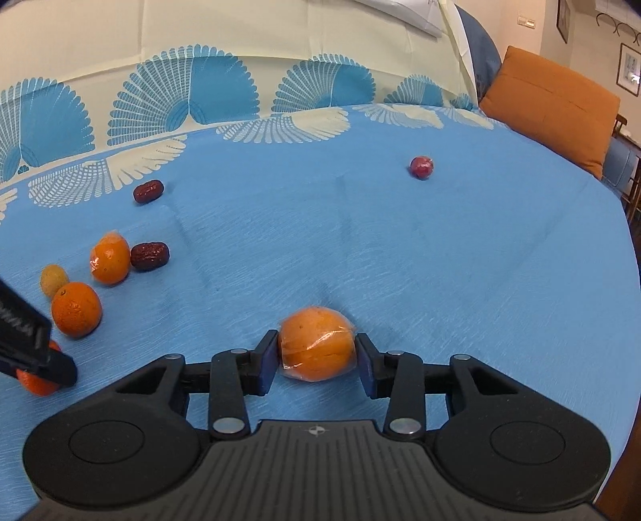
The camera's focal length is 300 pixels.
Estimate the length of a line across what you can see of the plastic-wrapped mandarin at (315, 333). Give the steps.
Actual size ≈ 3.4 cm
Endpoints: (315, 306), (317, 381)
Apparent size = √((317 - 315)² + (381 - 306)²) = 75 px
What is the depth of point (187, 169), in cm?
32.2
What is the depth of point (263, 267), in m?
0.204
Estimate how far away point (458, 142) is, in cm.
51.7
